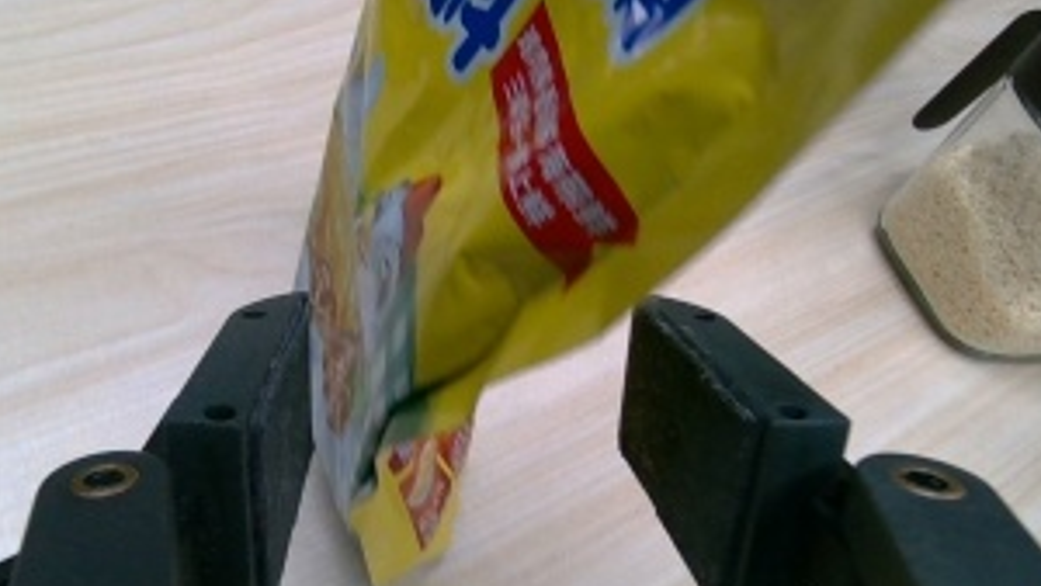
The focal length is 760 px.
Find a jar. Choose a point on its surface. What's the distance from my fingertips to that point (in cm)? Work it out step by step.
Where the fingertips would meet: at (487, 370), depth ≈ 11.2 cm
Jar: at (1014, 223), depth ≈ 23.7 cm
Forward = object depth - fingertip depth = 23.7 - 11.2 = 12.5 cm
Right of the fingertips ≈ 17.9 cm
Down from the fingertips ≈ -4.4 cm
Distance = √(forward² + right² + down²) = √(12.5² + 17.9² + (-4.4)²) = 22.3 cm
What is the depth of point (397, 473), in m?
0.141
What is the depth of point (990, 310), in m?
0.245
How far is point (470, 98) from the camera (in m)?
0.107
